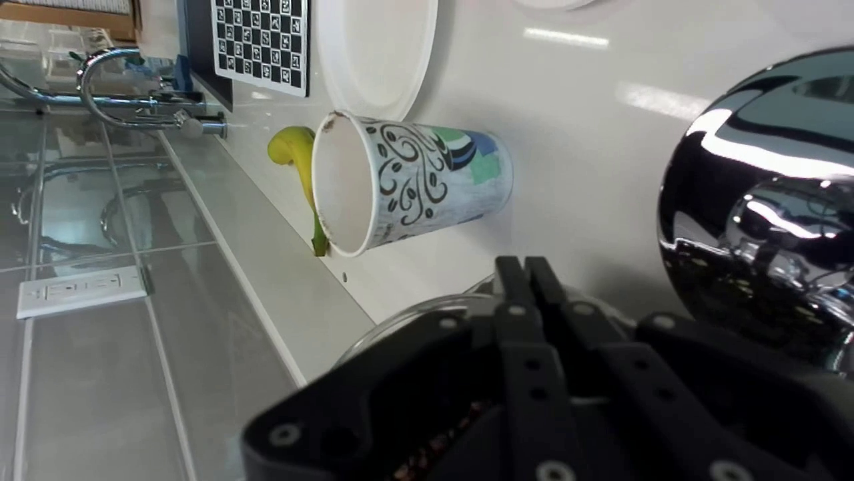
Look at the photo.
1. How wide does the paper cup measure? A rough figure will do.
3 in
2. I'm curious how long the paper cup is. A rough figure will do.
5 in
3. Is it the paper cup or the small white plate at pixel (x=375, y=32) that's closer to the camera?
the paper cup
